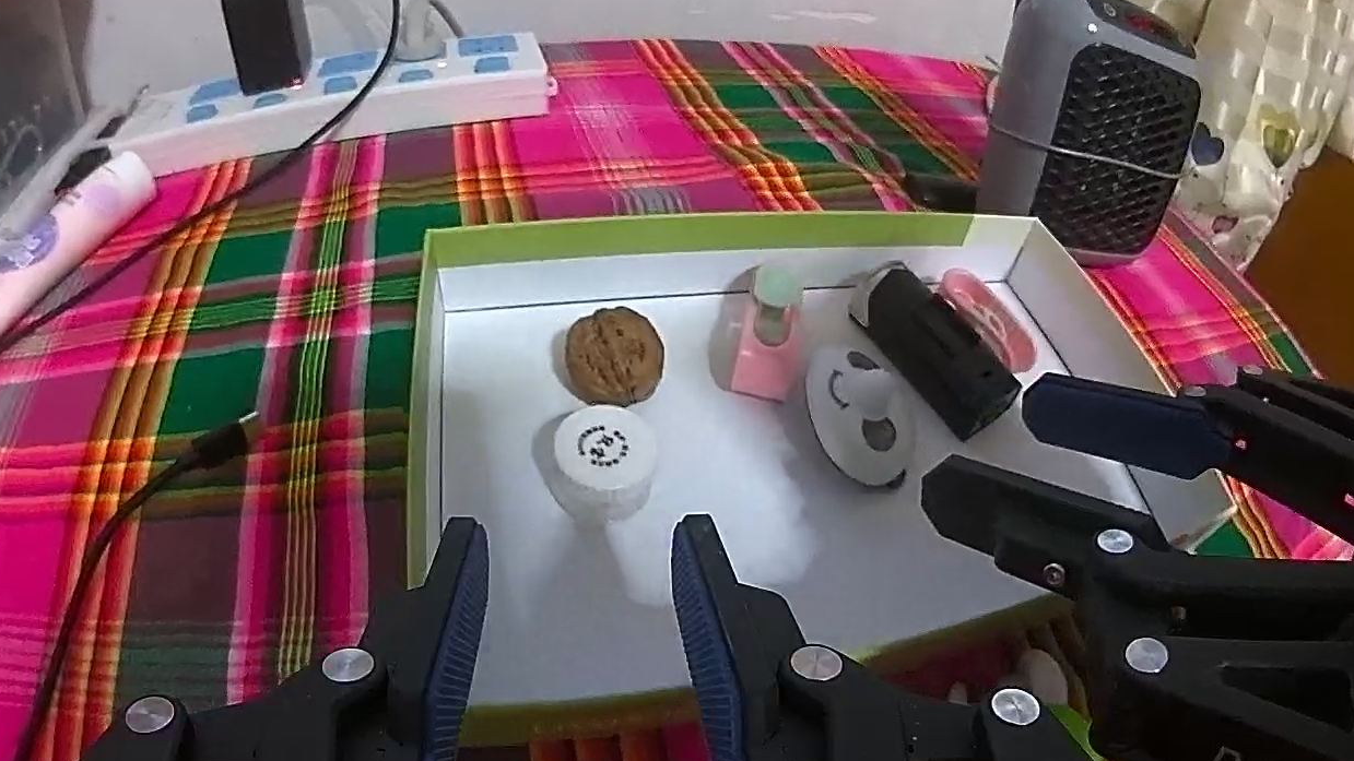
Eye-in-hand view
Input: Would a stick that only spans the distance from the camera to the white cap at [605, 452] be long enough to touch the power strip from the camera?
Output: no
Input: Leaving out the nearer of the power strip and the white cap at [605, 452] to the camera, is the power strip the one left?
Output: yes
